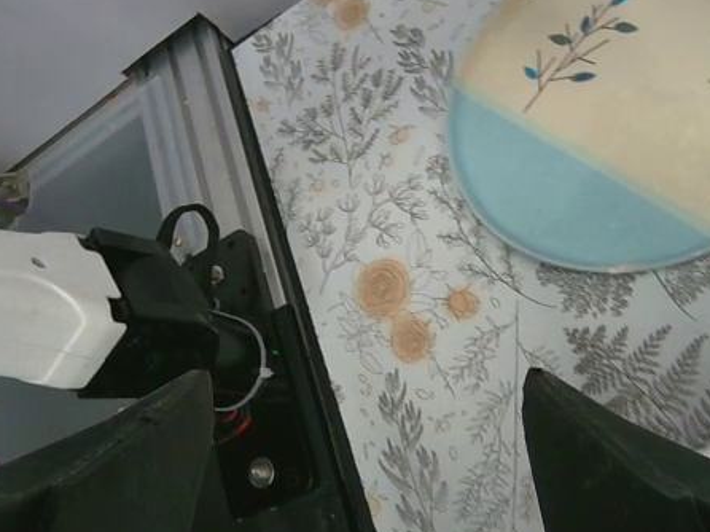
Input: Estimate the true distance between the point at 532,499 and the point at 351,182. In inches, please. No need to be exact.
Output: Approximately 9 inches
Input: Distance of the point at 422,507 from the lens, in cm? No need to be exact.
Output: Approximately 36 centimeters
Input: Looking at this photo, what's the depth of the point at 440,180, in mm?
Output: Approximately 410 millimeters
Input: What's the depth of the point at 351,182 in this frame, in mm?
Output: Approximately 442 millimeters
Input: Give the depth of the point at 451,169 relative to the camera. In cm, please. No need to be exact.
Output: Approximately 41 centimeters
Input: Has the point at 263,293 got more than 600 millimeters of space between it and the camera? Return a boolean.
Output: False
